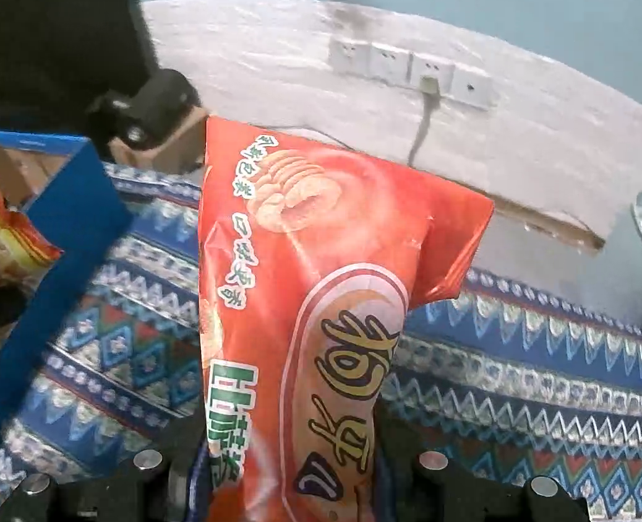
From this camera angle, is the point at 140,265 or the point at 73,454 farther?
the point at 140,265

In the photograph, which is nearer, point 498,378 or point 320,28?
point 498,378

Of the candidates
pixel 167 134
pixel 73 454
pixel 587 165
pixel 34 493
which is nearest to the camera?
pixel 34 493

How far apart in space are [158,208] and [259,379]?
318mm

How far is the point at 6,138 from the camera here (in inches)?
12.79

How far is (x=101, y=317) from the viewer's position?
0.290 meters

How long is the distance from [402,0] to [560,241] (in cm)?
66.0

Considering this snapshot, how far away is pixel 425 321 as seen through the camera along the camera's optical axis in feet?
1.015

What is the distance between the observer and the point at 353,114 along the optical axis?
2.763 ft

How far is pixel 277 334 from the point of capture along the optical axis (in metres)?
0.083

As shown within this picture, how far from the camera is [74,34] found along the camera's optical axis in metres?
0.601

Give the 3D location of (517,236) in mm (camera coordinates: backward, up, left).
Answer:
(-831, 67, -472)

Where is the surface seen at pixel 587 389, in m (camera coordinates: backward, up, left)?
(-0.270, -0.108, -0.245)

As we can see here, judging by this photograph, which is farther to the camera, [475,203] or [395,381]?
[395,381]

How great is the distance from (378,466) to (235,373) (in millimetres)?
40

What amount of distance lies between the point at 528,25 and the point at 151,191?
67.5cm

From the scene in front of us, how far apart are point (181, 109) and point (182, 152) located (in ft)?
0.392

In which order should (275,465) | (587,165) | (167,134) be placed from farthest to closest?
1. (167,134)
2. (587,165)
3. (275,465)

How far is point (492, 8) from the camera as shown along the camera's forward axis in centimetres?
52.3

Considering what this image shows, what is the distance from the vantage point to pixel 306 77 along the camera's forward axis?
0.803 metres

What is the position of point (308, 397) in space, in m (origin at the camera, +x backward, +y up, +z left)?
(-0.082, -0.031, 0.003)

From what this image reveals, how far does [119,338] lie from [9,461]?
156 millimetres

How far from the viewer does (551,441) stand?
0.255 metres
